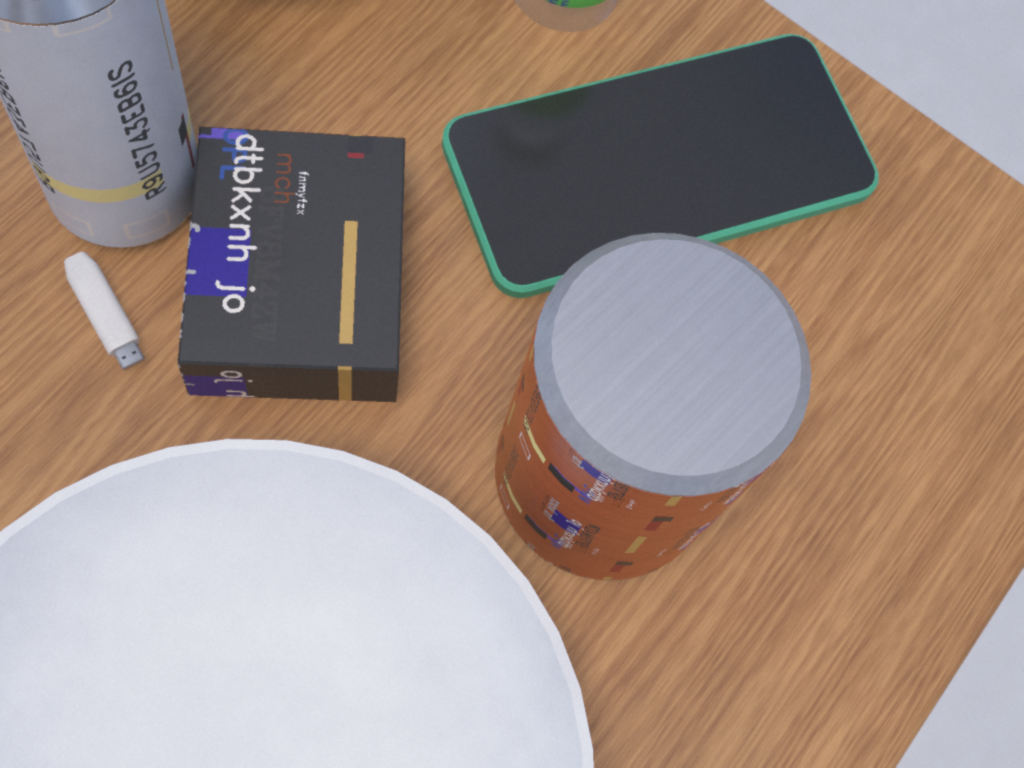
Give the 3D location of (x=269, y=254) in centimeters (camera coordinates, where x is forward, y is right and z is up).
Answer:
(42.0, -7.8, 4.2)

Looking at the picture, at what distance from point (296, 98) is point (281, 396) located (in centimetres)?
11.8

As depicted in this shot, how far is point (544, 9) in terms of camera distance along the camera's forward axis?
49.0 cm

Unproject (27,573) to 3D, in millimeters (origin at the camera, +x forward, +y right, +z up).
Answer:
(372, -139, -54)

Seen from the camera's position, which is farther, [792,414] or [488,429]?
[488,429]

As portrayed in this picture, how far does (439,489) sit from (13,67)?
0.182m

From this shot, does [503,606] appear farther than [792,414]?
Yes

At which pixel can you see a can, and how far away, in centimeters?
(648, 403), 33.0 centimeters

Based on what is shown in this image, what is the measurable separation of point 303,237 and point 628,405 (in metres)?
0.146

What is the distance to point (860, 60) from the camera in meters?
1.604

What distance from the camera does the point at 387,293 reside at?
0.419 m

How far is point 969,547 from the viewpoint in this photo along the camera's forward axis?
0.444m

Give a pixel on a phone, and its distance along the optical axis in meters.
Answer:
[657,158], 0.475 meters

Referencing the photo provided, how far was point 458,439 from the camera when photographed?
437 millimetres

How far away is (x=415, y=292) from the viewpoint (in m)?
0.454

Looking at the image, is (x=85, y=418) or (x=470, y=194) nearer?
(x=85, y=418)

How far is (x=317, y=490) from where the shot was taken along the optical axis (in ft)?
1.279

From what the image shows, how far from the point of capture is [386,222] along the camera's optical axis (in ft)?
1.406

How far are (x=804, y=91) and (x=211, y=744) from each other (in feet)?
1.034
